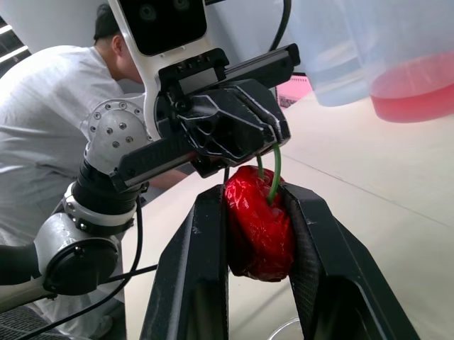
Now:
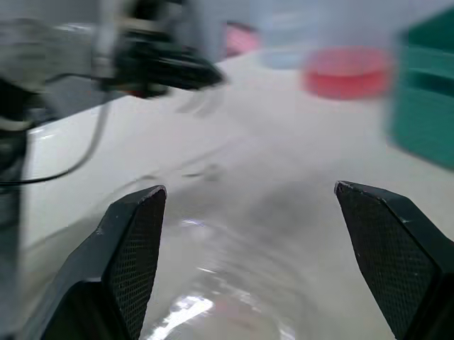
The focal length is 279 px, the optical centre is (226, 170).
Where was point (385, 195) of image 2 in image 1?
on the gripper
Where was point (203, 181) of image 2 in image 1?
hidden
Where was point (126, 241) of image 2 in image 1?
on the gripper
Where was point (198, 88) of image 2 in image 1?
moved
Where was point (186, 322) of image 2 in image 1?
out of view
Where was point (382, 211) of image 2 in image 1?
on the gripper
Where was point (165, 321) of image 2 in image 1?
out of view
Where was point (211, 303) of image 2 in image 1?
out of view
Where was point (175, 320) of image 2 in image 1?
out of view
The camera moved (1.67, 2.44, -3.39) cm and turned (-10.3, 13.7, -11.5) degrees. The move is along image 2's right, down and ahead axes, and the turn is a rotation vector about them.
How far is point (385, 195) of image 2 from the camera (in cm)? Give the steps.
Match in image 1: it moves with the camera, so can't triangulate
Depth ≈ 7.6 cm
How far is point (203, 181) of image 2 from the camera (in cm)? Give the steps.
Match in image 1: hidden, so can't triangulate
Depth ≈ 41.9 cm
